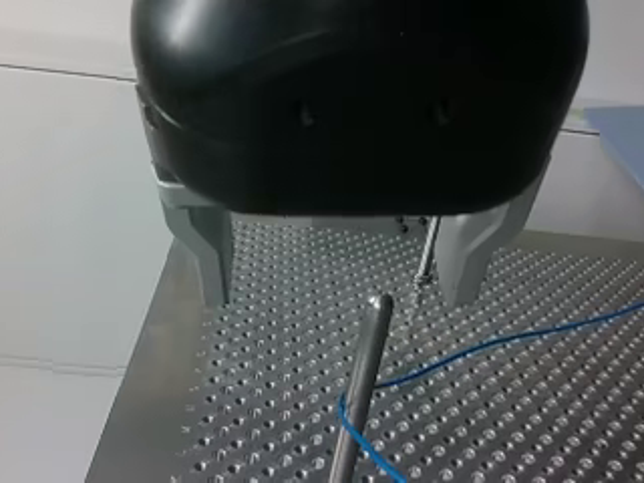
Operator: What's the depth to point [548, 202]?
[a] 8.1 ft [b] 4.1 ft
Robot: b
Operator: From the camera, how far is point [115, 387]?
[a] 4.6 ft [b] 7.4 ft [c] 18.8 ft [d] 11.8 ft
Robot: a
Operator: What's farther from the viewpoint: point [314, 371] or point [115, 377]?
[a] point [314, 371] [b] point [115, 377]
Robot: b
